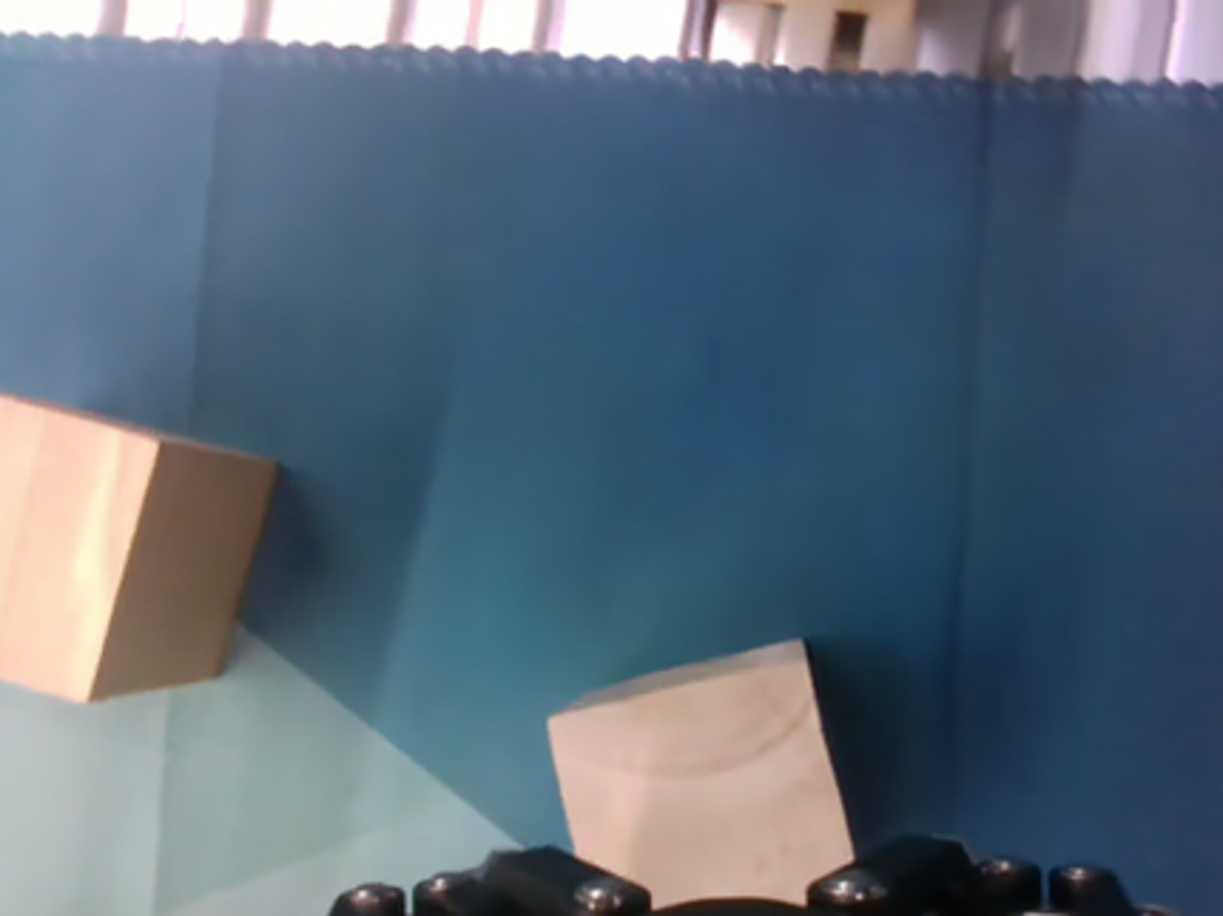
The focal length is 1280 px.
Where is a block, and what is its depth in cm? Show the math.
Position in the image: (63, 553)
Edges: (26, 687), (99, 418)
Apparent span = √((99 - 26)² + (687 - 418)²) = 279 px
Physical span ≈ 6.1 cm
Distance from the camera = focal length × physical span / apparent span = 1280 × 6.1 / 279 = 28.0 cm
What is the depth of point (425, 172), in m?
0.346
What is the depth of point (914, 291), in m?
0.338
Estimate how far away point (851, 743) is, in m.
0.333
